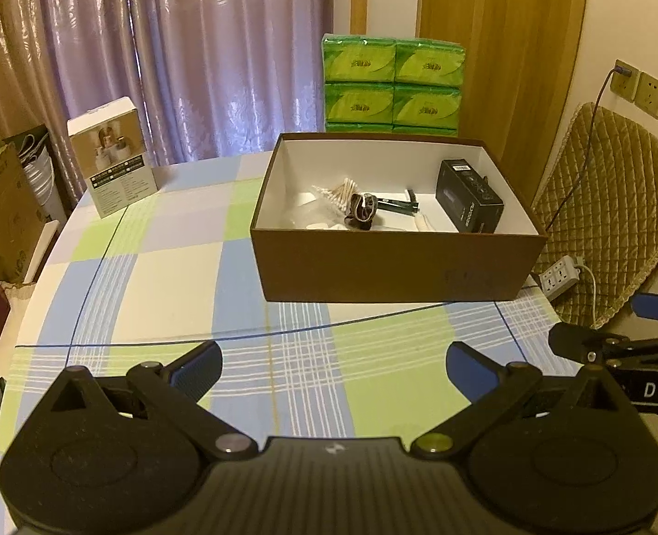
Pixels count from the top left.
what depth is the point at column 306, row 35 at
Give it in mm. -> Maybe 1165 mm.
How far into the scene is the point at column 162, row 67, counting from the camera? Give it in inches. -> Close to 45.2 in.
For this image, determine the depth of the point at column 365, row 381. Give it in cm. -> Somewhere near 35.4 cm.
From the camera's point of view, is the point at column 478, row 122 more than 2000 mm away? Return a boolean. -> false
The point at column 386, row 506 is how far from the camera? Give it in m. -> Looks like 0.045 m.
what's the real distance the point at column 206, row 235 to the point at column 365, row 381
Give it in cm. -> Looks like 33.2 cm.
